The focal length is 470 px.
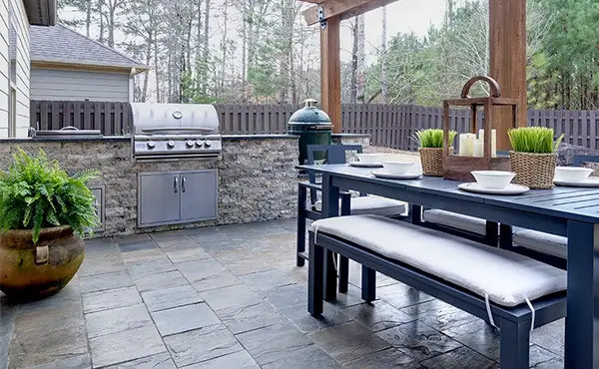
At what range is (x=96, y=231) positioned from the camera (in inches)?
175

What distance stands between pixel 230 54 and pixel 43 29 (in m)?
4.49

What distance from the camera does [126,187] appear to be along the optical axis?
454cm

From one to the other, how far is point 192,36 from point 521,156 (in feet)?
39.3

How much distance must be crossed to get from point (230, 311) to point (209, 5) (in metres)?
11.6

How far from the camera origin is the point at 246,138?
5.13 metres

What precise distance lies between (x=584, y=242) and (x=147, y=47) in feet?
43.2

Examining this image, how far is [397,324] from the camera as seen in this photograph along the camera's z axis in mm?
2502

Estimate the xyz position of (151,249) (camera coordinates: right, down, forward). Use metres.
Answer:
(-1.28, 0.56, 4.05)

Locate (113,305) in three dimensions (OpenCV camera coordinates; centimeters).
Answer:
(-109, 71, 276)

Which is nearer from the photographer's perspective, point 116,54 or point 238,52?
point 116,54

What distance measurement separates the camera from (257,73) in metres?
12.6

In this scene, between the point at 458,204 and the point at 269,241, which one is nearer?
the point at 458,204

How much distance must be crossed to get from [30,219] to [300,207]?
5.87 ft

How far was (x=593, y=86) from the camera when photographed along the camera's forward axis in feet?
33.2

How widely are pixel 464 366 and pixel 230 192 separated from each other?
3463 mm

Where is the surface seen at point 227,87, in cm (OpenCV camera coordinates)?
(-197, -265, 1280)

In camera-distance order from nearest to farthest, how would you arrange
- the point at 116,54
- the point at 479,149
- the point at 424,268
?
the point at 424,268 < the point at 479,149 < the point at 116,54

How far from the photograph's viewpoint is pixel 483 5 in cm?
1156

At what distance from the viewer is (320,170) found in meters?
2.86

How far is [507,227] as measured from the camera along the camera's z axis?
262cm

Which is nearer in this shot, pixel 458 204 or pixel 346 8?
pixel 458 204

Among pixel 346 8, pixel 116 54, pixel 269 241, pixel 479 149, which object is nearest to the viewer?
pixel 479 149
